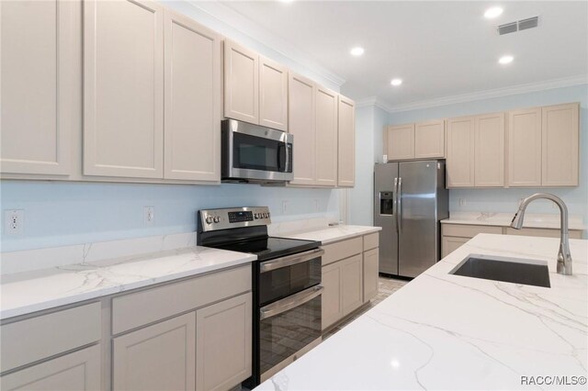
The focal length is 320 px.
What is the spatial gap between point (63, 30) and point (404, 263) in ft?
14.7

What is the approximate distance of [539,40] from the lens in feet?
10.2

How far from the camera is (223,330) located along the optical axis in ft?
6.02

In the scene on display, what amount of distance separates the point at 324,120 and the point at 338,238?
124cm

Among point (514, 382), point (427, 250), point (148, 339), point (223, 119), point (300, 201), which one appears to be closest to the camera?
point (514, 382)

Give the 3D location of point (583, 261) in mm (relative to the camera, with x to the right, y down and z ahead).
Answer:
(1568, 355, 1729)

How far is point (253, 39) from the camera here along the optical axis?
116 inches

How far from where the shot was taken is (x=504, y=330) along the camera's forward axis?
875mm

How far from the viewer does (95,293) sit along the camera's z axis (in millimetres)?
1293

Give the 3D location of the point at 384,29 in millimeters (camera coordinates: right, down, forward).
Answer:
(824, -1509, 2908)

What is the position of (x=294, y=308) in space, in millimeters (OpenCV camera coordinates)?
(3, 824, 2320)

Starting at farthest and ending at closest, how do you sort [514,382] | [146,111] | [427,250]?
[427,250]
[146,111]
[514,382]

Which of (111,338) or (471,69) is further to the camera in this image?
(471,69)

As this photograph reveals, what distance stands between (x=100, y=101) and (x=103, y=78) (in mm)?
119

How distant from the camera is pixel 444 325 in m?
0.91

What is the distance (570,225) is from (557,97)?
1.69 m

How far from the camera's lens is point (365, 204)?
16.6 ft

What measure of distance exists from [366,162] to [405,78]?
1.40m

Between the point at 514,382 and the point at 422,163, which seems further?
the point at 422,163

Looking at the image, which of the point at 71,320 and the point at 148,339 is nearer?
the point at 71,320

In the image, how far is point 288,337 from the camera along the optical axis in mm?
2283

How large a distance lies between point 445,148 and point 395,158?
0.75 m

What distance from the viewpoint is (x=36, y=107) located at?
139cm
